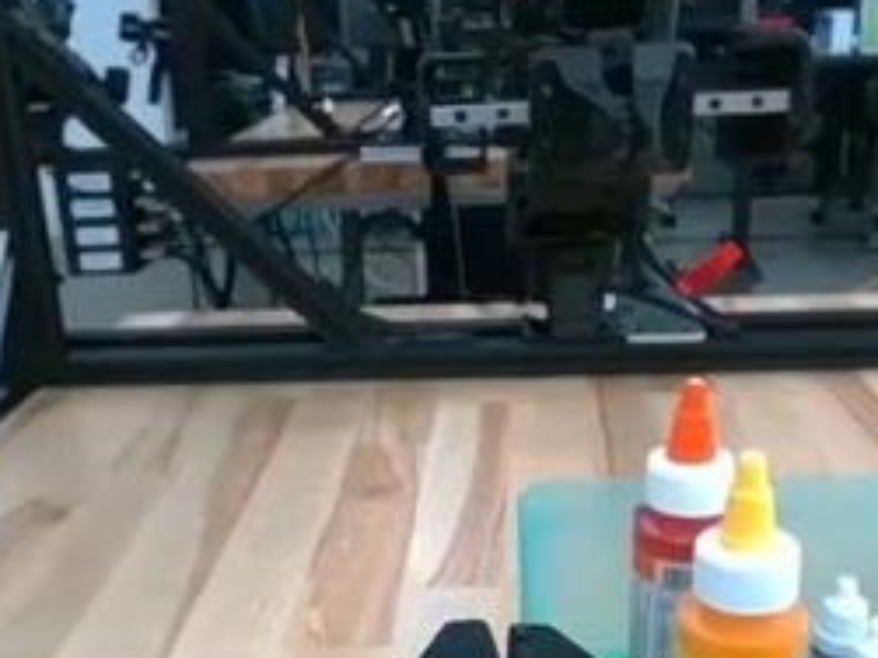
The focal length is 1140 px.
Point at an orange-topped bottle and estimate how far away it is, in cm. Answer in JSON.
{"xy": [746, 624], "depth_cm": 29.6}
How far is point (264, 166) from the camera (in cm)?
176.4
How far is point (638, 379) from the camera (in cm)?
73.2
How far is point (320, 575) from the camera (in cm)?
50.5
